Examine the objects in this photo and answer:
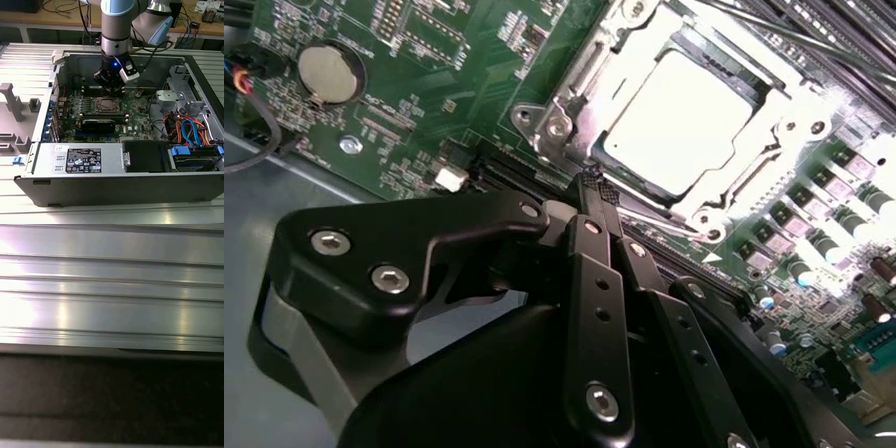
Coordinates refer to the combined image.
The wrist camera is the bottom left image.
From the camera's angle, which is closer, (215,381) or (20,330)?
(215,381)

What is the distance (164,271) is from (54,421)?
0.189 meters

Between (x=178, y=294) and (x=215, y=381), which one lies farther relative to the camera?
(x=178, y=294)

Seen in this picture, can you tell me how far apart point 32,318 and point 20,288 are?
0.116 ft

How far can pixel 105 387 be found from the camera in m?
0.170

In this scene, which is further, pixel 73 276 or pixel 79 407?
pixel 73 276

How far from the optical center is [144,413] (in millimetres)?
167

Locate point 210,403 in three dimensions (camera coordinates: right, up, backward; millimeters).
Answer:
(92, -63, -170)

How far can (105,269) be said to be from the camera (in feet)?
0.665

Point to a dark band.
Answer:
[113, 396]

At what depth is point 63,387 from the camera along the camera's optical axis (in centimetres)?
17.1

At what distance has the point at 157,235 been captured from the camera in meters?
0.200

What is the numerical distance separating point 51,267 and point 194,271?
0.515 feet

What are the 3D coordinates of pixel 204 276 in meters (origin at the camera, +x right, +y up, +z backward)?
(0.101, 0.065, -0.203)

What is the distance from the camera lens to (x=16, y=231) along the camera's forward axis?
20.3 centimetres

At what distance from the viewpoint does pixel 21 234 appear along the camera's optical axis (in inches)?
8.00

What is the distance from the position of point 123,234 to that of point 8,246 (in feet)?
0.416

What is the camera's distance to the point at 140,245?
0.201 m
